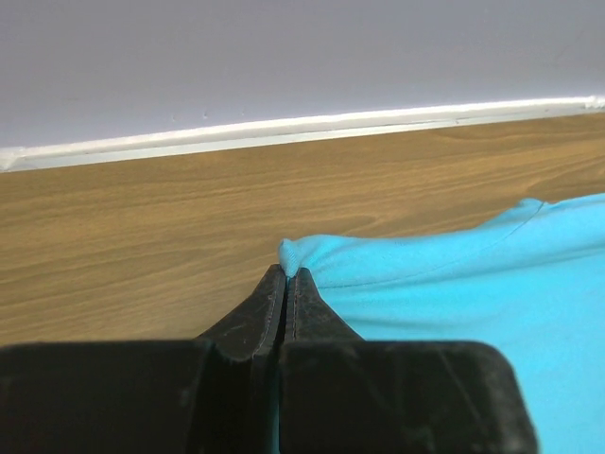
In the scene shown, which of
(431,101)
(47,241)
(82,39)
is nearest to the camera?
(82,39)

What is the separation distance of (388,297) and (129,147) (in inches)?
8.15

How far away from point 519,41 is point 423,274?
0.204 meters

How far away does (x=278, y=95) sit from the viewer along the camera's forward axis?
0.902ft

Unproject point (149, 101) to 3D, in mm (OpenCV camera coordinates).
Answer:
(-104, -88, 247)

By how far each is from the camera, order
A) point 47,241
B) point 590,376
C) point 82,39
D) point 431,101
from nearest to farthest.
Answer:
1. point 82,39
2. point 47,241
3. point 590,376
4. point 431,101

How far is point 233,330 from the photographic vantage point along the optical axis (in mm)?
82

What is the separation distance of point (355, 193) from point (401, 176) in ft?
0.144

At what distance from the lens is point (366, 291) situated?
9.36 inches

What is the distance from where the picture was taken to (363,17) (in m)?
0.232

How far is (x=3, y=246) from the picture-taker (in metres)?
0.216

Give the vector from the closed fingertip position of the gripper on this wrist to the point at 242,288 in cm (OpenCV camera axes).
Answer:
(-3.4, 2.0, 8.7)

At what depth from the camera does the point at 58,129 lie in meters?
0.246

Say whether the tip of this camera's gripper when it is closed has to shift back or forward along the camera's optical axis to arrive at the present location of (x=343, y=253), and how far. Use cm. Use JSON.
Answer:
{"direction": "forward", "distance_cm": 9.1}

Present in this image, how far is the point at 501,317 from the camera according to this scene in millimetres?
255

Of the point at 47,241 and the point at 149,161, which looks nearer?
the point at 47,241

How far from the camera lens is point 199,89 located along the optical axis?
250 millimetres

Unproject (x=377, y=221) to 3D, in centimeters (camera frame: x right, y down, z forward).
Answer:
(5.4, -0.8, 27.6)

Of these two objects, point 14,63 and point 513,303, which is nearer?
point 14,63

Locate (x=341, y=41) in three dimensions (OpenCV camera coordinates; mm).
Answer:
(24, -127, 245)

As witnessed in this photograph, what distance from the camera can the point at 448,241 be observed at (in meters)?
0.262

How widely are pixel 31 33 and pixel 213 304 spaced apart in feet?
0.566

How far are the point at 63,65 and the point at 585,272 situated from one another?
387mm

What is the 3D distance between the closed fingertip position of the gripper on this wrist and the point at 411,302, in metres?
0.123

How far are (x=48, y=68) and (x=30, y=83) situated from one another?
1.6cm

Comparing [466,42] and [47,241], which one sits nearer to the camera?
[47,241]

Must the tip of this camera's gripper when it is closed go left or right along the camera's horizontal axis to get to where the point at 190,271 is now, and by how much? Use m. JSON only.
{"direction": "left", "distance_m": 0.067}
